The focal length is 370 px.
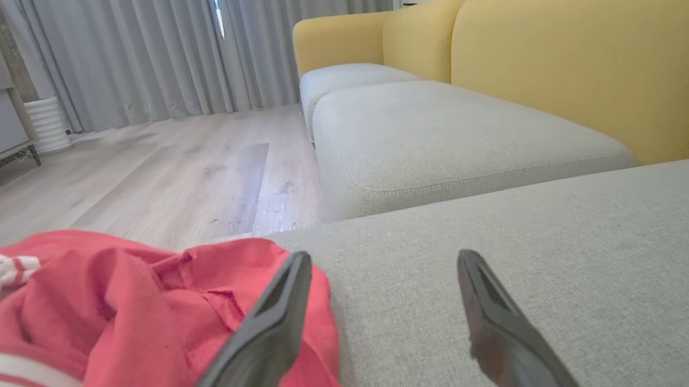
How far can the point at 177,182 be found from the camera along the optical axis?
183.1 centimetres

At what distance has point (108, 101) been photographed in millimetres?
3419

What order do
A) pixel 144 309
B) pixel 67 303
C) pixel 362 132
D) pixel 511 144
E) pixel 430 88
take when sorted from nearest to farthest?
pixel 144 309 → pixel 67 303 → pixel 511 144 → pixel 362 132 → pixel 430 88

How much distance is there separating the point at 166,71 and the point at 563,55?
10.905 ft

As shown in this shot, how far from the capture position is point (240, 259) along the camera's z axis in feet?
1.012

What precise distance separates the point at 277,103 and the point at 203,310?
350.9cm

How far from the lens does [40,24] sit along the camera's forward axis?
3156 millimetres

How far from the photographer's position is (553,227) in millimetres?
326

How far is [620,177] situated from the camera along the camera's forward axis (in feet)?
1.442

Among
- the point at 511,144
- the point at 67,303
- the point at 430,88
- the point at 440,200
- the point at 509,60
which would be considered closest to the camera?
the point at 67,303

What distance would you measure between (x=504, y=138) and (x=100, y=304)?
659 millimetres

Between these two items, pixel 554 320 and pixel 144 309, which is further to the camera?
pixel 554 320

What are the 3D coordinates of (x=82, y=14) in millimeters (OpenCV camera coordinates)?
(-2034, -1392, 3186)

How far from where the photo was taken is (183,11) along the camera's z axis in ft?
10.727

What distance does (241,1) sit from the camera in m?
3.294

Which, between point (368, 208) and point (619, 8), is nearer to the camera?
point (368, 208)

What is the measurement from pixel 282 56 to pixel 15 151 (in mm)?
2029

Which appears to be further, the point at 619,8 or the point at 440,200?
the point at 619,8

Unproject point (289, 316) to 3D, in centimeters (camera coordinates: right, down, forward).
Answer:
(-1.2, 2.7, 8.1)

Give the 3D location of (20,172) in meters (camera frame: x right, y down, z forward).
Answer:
(-1.952, -0.125, 2.401)

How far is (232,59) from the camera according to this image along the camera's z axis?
11.257 feet

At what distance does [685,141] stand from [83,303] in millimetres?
861

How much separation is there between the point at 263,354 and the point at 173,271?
240mm
